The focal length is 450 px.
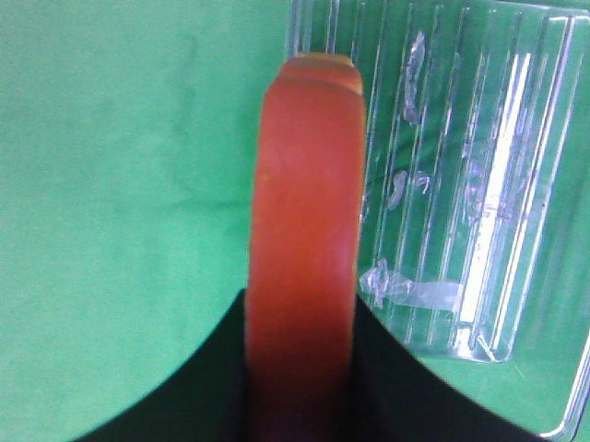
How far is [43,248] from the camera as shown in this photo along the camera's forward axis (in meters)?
0.224

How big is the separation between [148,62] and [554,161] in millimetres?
187

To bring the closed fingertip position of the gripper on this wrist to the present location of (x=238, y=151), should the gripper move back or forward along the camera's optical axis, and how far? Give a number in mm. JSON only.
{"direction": "forward", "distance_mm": 89}

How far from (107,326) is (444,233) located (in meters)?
0.177

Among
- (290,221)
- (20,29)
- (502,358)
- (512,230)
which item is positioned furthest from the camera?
(502,358)

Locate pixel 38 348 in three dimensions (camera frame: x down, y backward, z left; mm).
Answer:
(78, -241, 134)

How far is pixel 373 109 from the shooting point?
0.204m

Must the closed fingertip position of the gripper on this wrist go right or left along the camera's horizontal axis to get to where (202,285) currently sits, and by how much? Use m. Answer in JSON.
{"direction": "left", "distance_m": 0.046}

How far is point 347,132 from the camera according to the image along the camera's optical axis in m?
0.082

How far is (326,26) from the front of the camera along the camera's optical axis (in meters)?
0.194

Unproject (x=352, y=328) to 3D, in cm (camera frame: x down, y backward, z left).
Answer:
(2.4, -8.5, -1.1)

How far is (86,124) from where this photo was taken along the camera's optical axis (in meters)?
0.207

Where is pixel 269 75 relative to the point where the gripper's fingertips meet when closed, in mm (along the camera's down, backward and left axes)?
(-87, -80, 10)

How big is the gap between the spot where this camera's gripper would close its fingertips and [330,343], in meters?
0.040

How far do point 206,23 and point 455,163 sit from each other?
127mm

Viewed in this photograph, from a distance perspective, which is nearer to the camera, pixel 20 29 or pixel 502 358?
pixel 20 29

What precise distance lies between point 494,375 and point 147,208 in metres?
0.199

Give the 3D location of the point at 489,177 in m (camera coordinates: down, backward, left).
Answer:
(-0.011, -0.213, -0.091)

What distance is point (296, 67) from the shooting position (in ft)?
0.316

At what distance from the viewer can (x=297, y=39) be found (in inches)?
7.71

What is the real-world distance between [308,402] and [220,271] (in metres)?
0.149

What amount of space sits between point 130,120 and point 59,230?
2.61 inches

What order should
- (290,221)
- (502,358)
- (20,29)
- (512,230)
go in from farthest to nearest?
(502,358) → (512,230) → (20,29) → (290,221)

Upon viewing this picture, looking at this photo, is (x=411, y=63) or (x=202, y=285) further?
(x=202, y=285)

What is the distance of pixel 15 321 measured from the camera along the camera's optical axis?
23.6 centimetres

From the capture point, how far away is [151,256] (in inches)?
8.88

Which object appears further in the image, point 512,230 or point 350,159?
point 512,230
